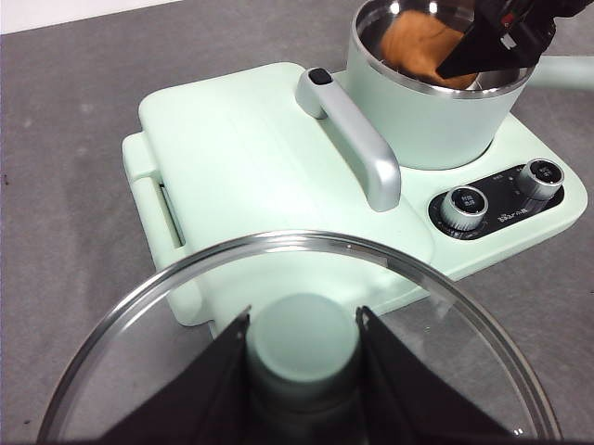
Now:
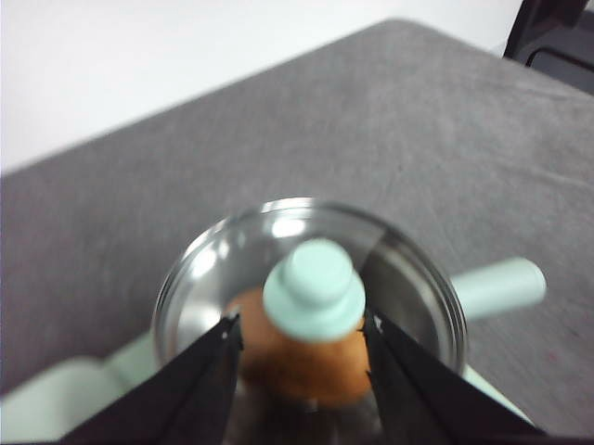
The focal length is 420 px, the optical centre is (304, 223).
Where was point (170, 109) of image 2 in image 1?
out of view
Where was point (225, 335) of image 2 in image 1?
on the gripper
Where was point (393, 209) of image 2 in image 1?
hidden
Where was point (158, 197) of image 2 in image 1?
[325, 26]
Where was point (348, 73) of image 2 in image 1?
out of view
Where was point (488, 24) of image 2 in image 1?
out of view
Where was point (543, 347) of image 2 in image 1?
out of view
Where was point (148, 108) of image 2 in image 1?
out of view
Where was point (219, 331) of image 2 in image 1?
on the gripper
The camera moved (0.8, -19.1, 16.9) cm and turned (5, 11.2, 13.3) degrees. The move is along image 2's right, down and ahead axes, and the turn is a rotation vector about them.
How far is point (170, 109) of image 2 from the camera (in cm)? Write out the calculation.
Match in image 1: out of view, so can't triangulate
Depth by eye ≈ 57.1 cm
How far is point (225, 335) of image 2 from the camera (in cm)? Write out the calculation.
Match in image 1: it moves with the camera, so can't triangulate
Depth by eye ≈ 10.3 cm
